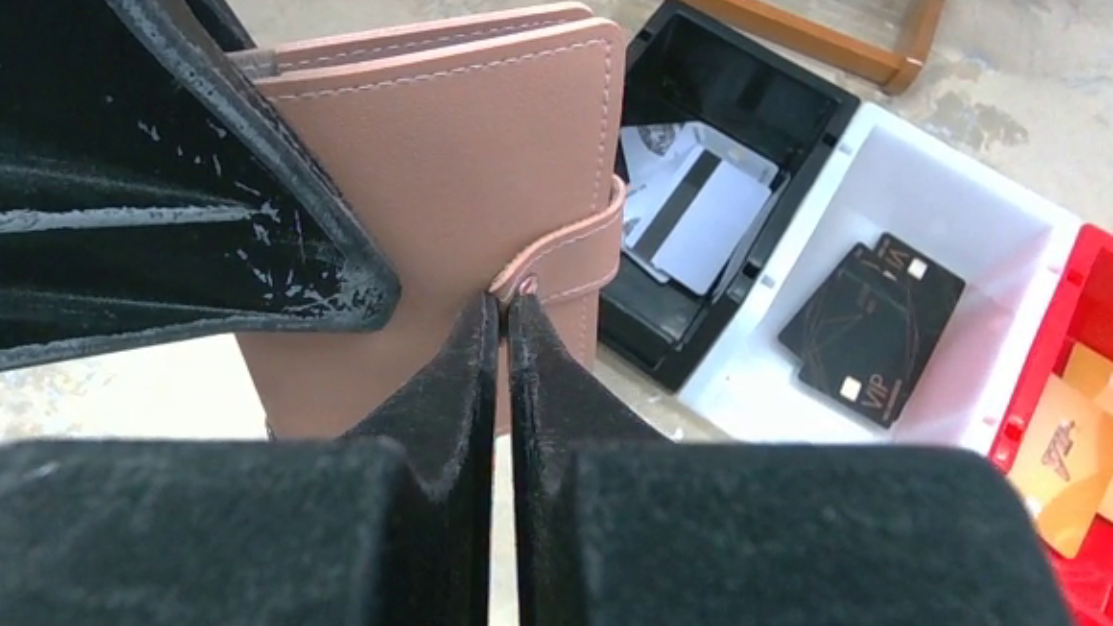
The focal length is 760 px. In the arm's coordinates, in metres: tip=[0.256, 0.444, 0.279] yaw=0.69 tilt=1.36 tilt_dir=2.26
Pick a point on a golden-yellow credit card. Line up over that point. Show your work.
Golden-yellow credit card: at (1060, 475)
Spot straight below the gripper: (498, 491)
Error right in the image ≈ 0.297 m
Error up in the image ≈ 0.009 m
Image right, in the arm's axes = (cos(yaw), sin(yaw)) = (cos(0.69), sin(0.69)) = (0.771, 0.637)
Image up, in the arm's axes = (-sin(yaw), cos(yaw)) = (-0.637, 0.771)
Move = error right × image right + error up × image up = 0.297 × (0.771, 0.637) + 0.009 × (-0.637, 0.771) = (0.223, 0.196) m
Target = tip + move = (0.256, 0.444) + (0.223, 0.196) = (0.479, 0.640) m
Distance to move = √(0.223² + 0.196²) = 0.297 m
Lined up to begin with (within 0.02 m)? 0.297 ≥ 0.02, so no
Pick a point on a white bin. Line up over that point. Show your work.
White bin: at (893, 181)
Spot straight below the gripper: (498, 491)
Error right in the image ≈ 0.218 m
Error up in the image ≈ 0.159 m
Image right, in the arm's axes = (cos(yaw), sin(yaw)) = (cos(0.69), sin(0.69)) = (0.771, 0.637)
Image up, in the arm's axes = (-sin(yaw), cos(yaw)) = (-0.637, 0.771)
Move = error right × image right + error up × image up = 0.218 × (0.771, 0.637) + 0.159 × (-0.637, 0.771) = (0.067, 0.261) m
Target = tip + move = (0.256, 0.444) + (0.067, 0.261) = (0.323, 0.705) m
Distance to move = √(0.067² + 0.261²) = 0.269 m
Lined up to begin with (within 0.02 m)? 0.269 ≥ 0.02, so no
